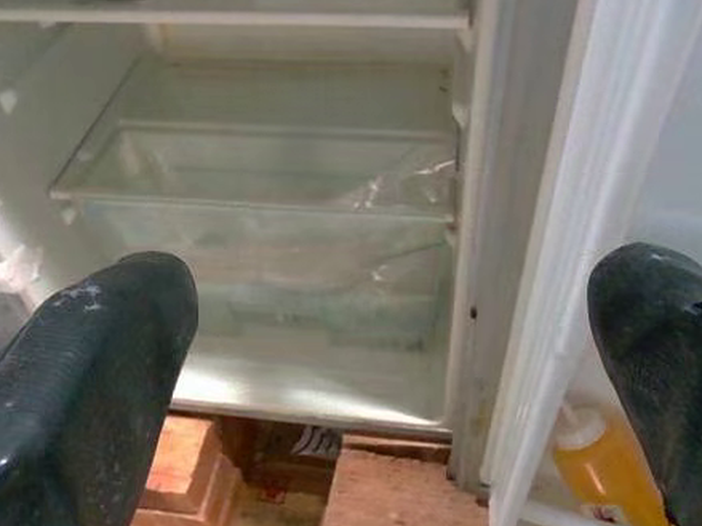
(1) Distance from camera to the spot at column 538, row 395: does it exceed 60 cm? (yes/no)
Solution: no
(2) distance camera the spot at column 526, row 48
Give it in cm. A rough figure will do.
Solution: approx. 30 cm
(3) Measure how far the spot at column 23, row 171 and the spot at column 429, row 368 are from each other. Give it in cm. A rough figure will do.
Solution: approx. 44 cm
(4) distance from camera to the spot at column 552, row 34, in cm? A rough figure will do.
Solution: approx. 29 cm
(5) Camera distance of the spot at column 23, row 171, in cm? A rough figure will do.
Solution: approx. 56 cm
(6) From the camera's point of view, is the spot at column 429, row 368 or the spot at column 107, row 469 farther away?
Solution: the spot at column 429, row 368
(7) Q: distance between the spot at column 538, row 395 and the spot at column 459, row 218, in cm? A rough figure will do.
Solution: approx. 14 cm
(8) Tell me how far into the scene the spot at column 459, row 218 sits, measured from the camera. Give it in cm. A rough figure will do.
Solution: approx. 45 cm
